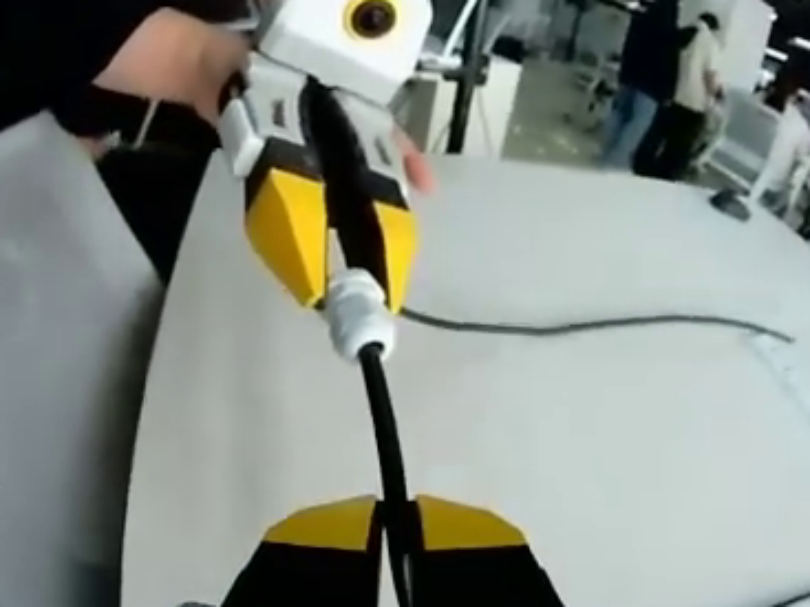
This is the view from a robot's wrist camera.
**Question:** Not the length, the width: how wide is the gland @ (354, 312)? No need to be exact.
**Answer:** 2 centimeters

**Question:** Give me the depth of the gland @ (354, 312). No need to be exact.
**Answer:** 15 centimeters

